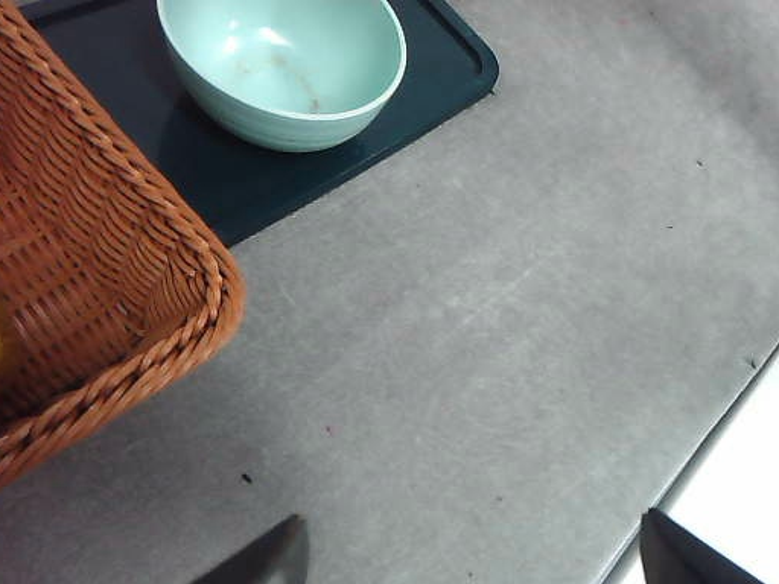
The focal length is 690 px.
For alignment with the wicker basket located at [122, 292], the direction of travel is left.
The lateral and vertical move bringing the gripper in line with the bowl located at [294, 75] is 11 cm left and 9 cm up.
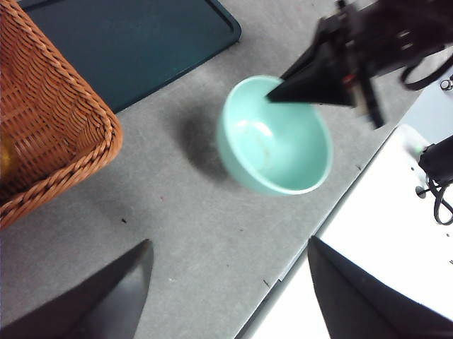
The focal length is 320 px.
For alignment with the bowl located at [274, 145], the direction of travel is right.
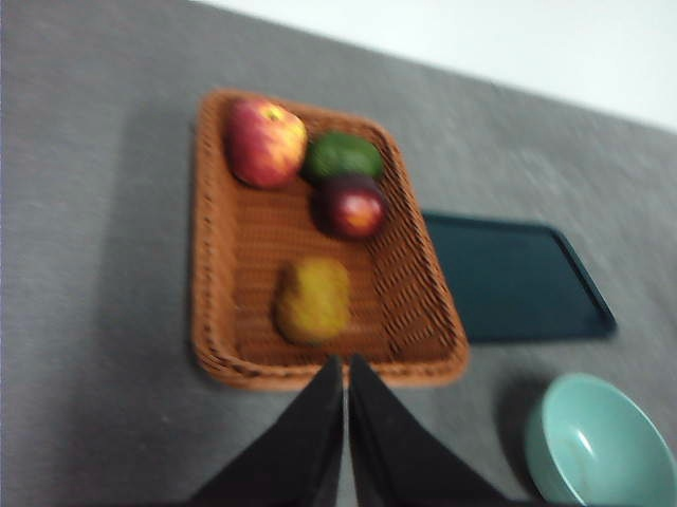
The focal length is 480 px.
For alignment with the red-yellow apple located at [267, 137], the direction of travel is left.
